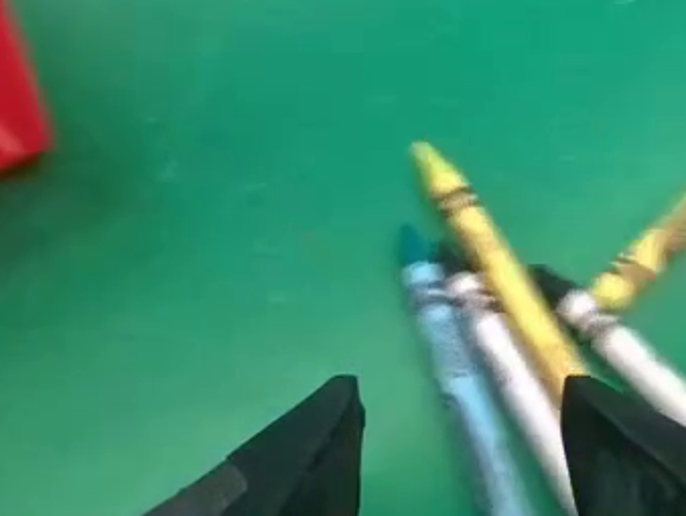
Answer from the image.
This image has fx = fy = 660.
### If a robot misplaced the blue crayon seen at 465,391 onto the yellow crayon seen at 650,254's location, which direction in the image fixes it, right or left?
left

### If the blue crayon seen at 465,391 were shoved sideways into the yellow crayon seen at 650,254, which side of the blue crayon seen at 465,391 would take the hit, left or right, as the camera sees it?
right

